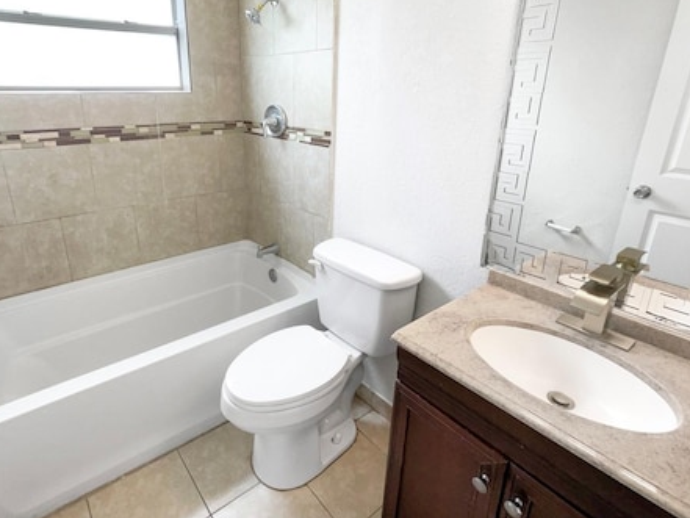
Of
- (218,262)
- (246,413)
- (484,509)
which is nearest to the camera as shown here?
(484,509)

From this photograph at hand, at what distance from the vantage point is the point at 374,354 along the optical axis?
164 centimetres

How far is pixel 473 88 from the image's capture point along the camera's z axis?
1264 millimetres

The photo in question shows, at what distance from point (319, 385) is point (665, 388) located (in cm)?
91

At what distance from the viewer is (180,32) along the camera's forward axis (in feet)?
6.37

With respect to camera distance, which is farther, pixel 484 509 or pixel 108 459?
pixel 108 459

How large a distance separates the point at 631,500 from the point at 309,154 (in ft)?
5.20

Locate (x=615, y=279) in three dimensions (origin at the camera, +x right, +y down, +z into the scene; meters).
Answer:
(0.63, 0.04, 1.06)

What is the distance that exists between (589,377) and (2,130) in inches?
87.6

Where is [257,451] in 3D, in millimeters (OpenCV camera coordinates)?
(-343, 717, 1616)

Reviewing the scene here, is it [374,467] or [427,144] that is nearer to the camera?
[427,144]

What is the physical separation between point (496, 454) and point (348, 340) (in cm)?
83

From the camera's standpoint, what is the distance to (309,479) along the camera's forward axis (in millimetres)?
1626

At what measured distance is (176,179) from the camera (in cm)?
213

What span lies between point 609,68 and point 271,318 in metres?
1.43

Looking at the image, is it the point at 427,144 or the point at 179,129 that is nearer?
the point at 427,144

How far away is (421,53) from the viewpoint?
4.42 ft

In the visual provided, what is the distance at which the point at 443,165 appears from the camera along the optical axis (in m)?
1.41

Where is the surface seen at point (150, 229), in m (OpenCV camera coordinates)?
(-1.06, -0.17, 2.14)

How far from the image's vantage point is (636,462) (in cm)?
76

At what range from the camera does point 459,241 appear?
1451mm

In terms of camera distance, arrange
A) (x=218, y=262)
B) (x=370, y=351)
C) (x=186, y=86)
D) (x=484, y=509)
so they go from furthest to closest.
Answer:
(x=218, y=262) > (x=186, y=86) > (x=370, y=351) > (x=484, y=509)

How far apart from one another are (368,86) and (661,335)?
1.16 m
